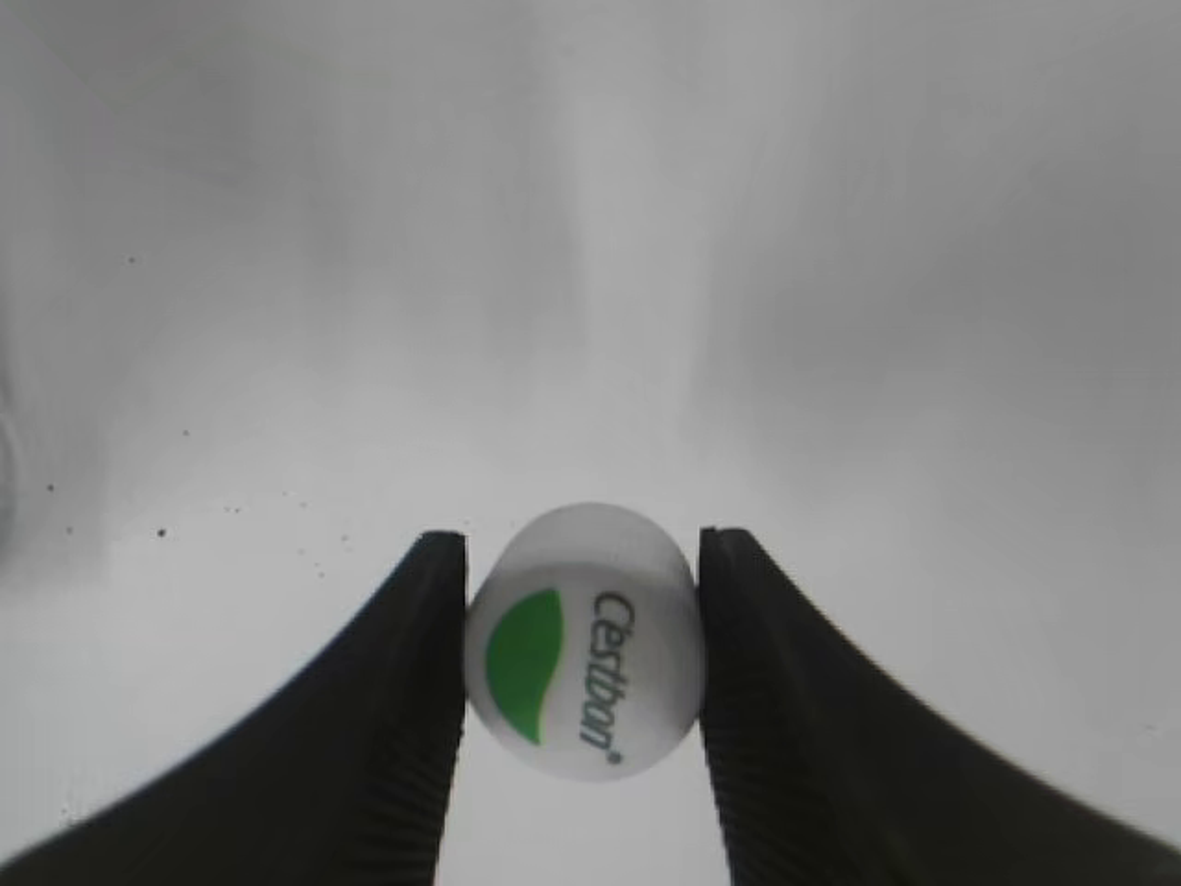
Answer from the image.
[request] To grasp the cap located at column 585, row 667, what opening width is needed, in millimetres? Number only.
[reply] 28
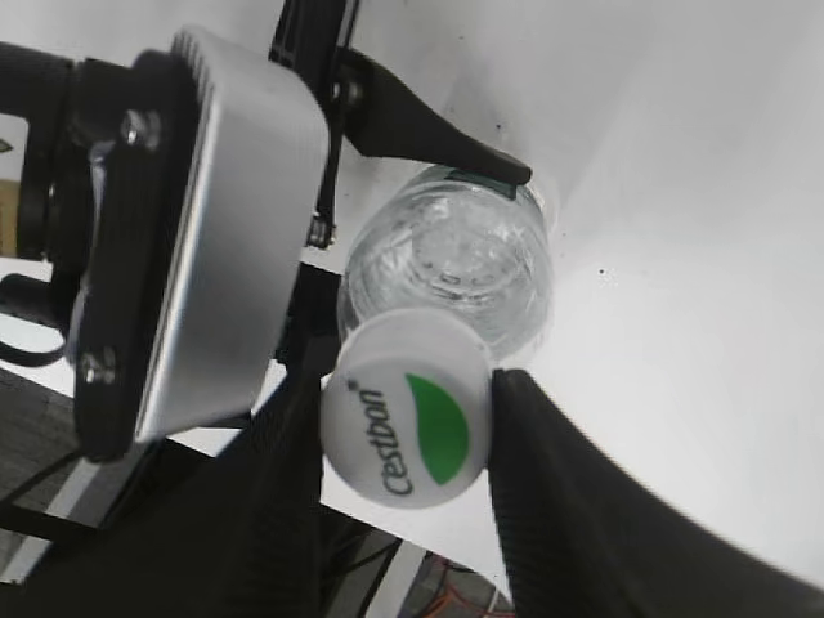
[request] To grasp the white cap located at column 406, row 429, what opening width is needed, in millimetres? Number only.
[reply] 29
